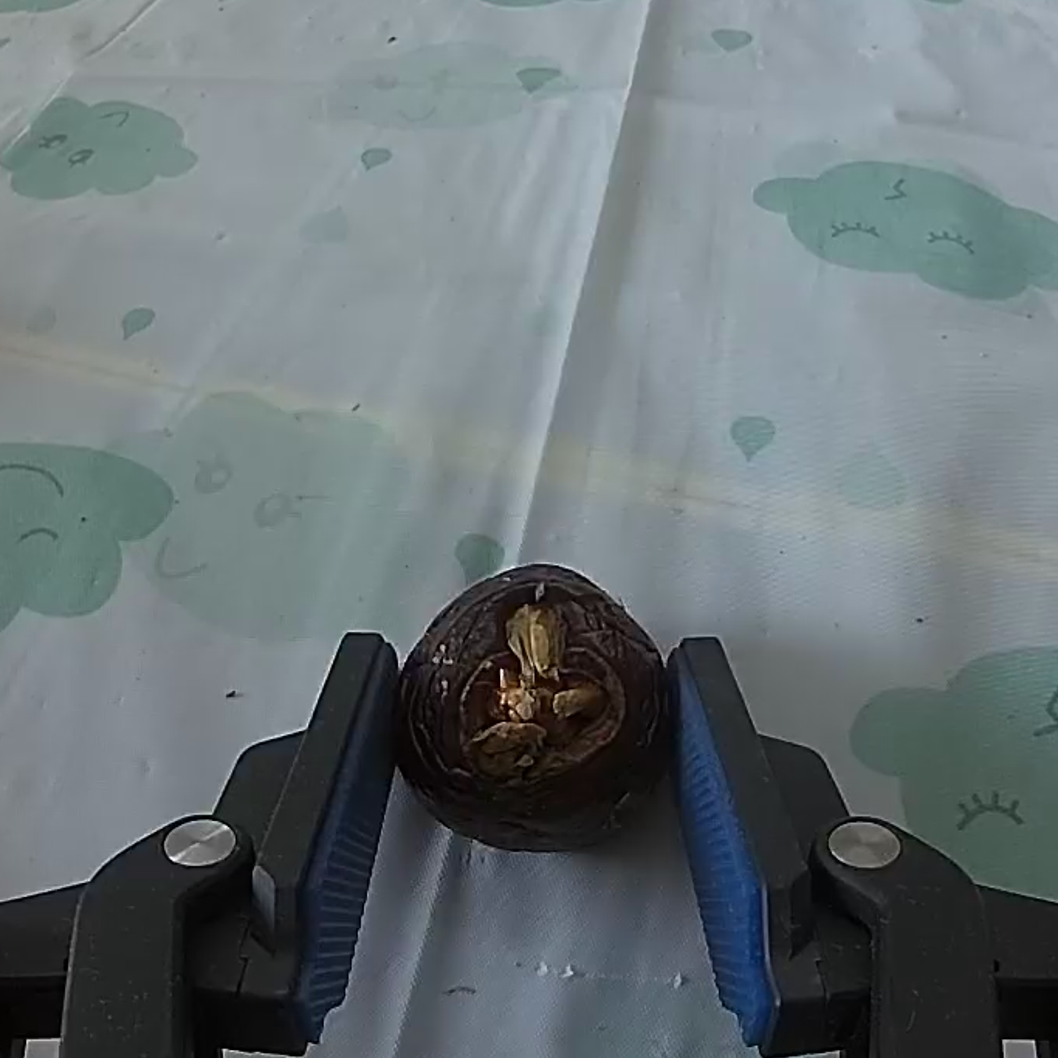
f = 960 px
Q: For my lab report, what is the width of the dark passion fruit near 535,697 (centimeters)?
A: Around 3.4 cm
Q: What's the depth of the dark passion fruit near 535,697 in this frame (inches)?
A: Around 4.2 in
